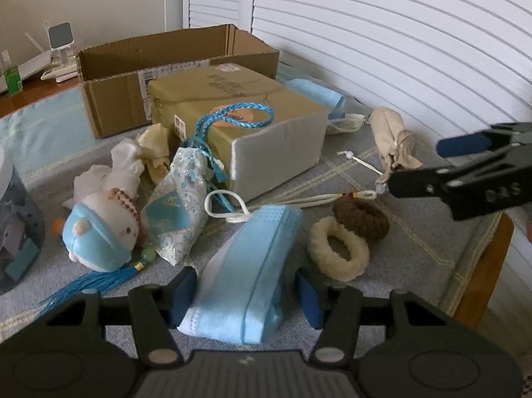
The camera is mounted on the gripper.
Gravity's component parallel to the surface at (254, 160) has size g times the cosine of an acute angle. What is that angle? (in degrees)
2 deg
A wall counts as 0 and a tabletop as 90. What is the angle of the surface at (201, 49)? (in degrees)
2 deg
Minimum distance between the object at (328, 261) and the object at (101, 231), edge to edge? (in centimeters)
10 cm
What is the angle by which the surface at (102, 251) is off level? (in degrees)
69 deg
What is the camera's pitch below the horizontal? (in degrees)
46 deg
